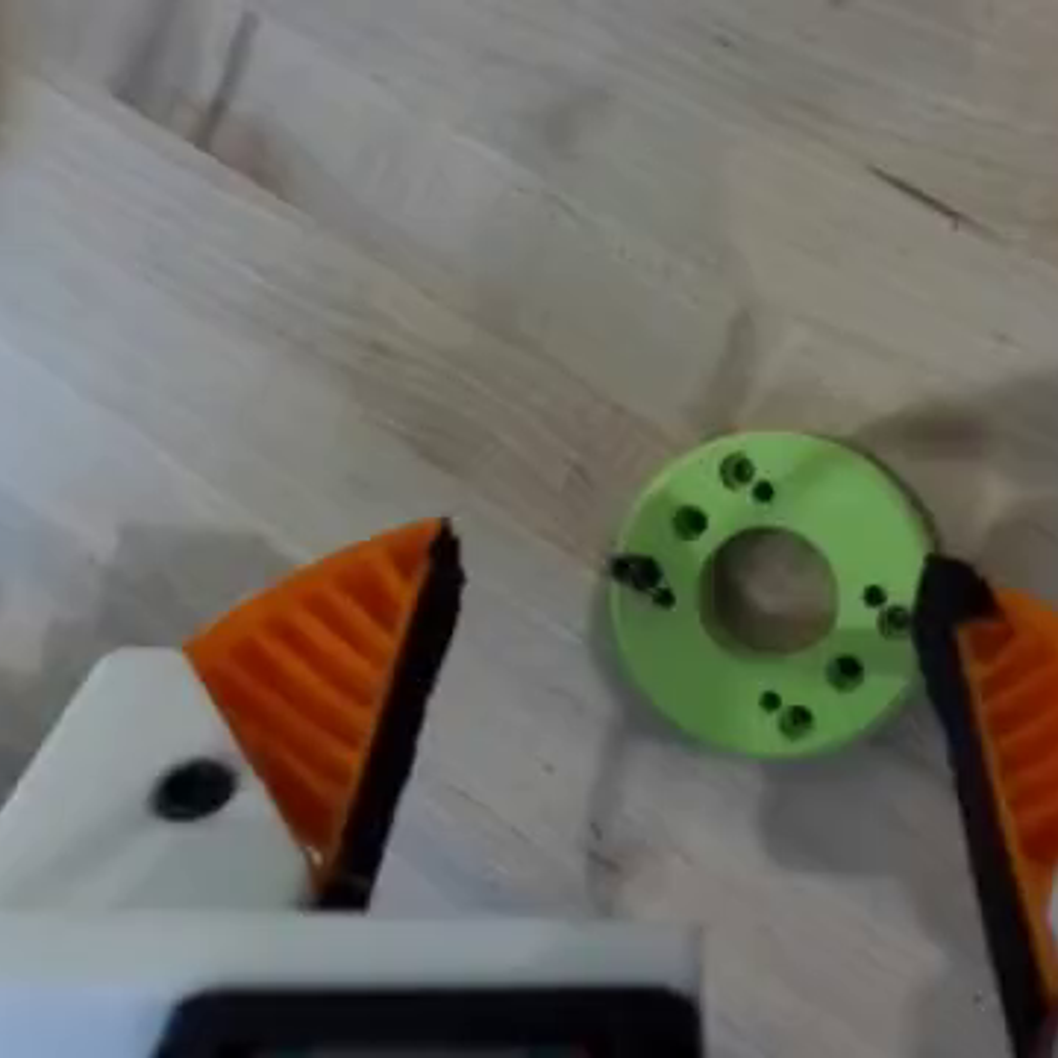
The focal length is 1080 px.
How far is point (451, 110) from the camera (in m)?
0.322
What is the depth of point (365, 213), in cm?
33.1
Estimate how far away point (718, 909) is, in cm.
31.1
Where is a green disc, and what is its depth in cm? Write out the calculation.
Location: (765, 703)
Edge pixels: (749, 753), (784, 434)
Apparent size = √((784 - 749)² + (753 - 434)²) = 321 px
True size ≈ 8.5 cm
Depth = focal length × true size / apparent size = 1080 × 8.5 / 321 = 28.6 cm
